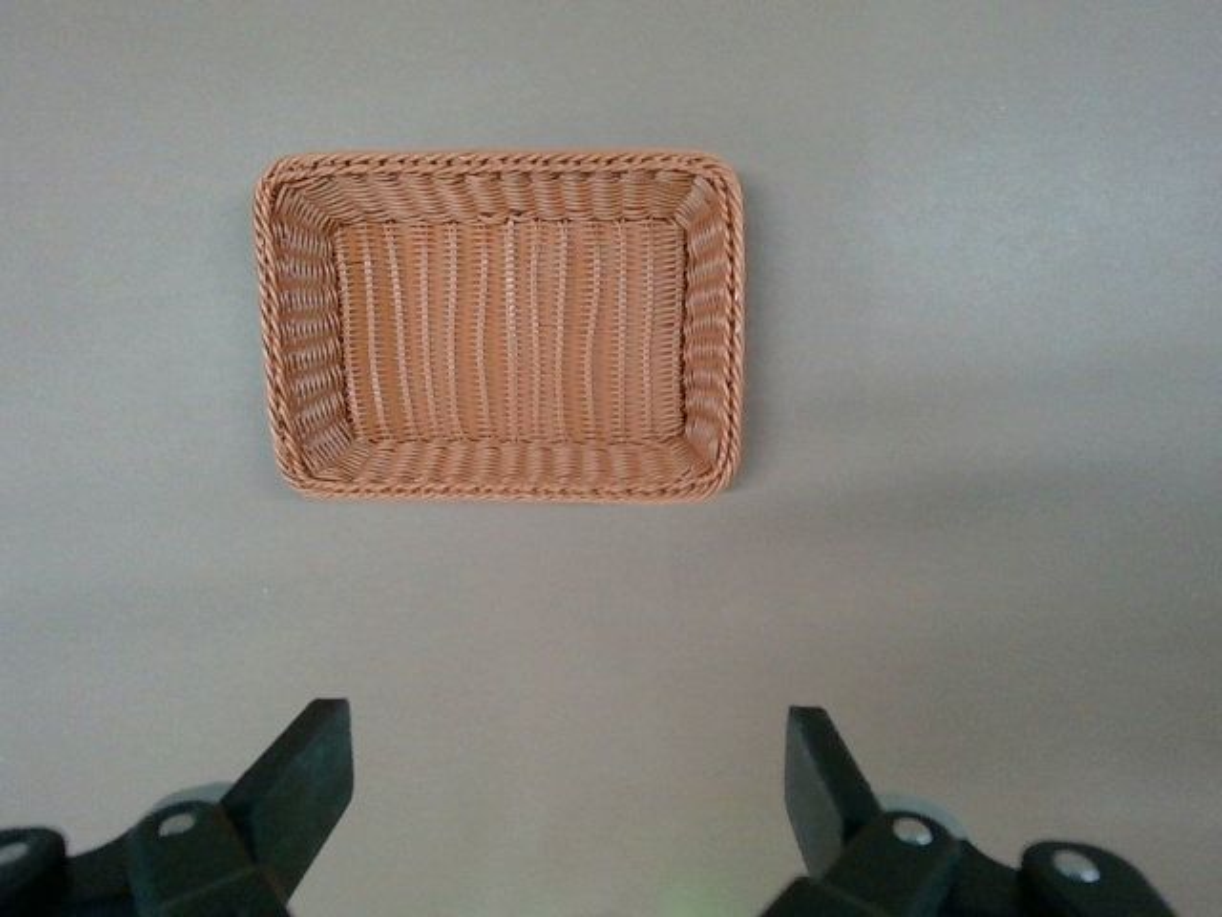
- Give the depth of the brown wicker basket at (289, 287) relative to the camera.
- around 54.1 centimeters
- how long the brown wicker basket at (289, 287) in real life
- around 34.5 centimeters
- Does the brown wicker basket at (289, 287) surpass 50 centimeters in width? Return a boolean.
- false
